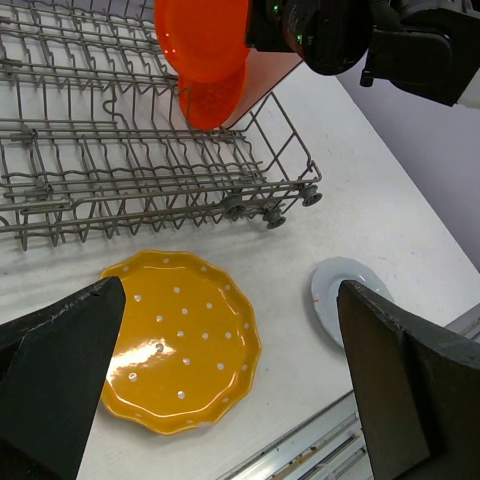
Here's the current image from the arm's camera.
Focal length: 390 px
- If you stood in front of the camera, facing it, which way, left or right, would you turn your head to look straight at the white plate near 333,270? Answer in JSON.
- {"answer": "left"}
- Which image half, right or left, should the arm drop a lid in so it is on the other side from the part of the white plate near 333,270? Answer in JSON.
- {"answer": "left"}
